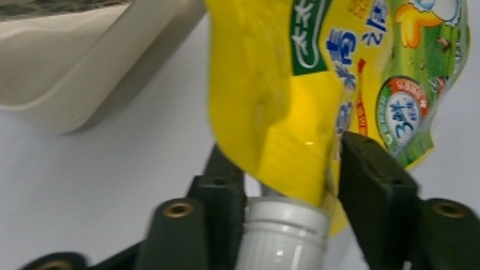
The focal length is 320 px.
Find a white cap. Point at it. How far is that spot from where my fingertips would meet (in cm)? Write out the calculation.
Where the fingertips would meet: pixel (287, 161), depth ≈ 11.4 cm
White cap: pixel (282, 253), depth ≈ 7.1 cm
Forward = object depth - fingertip depth = 7.1 - 11.4 = -4.3 cm
Right of the fingertips ≈ -0.5 cm
Down from the fingertips ≈ 1.8 cm
Distance = sqrt(forward^2 + right^2 + down^2) = sqrt((-4.3)^2 + (-0.5)^2 + 1.8^2) = 4.7 cm
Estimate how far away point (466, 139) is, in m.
0.215
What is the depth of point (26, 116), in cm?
17.3
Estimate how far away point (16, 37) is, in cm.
24.3
